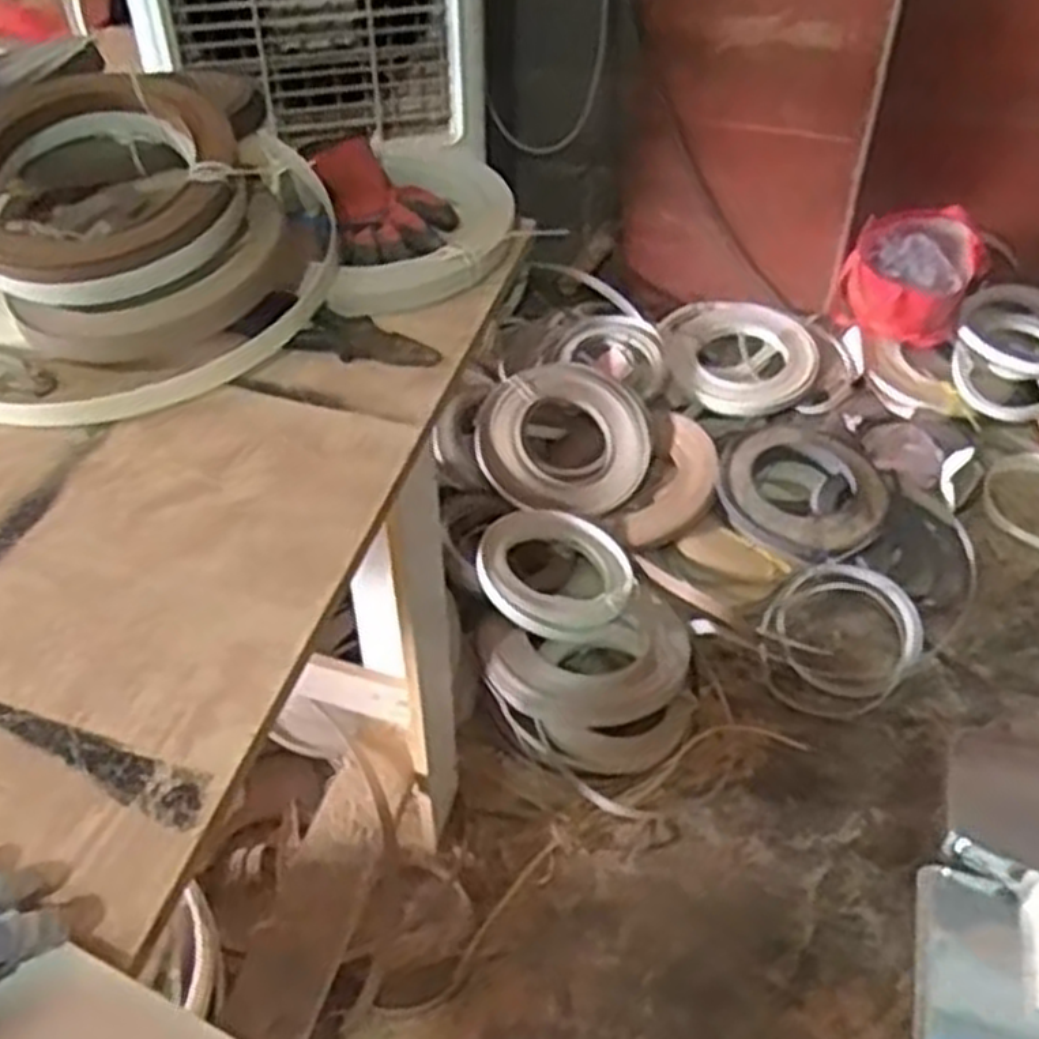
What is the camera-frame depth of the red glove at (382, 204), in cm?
97.9
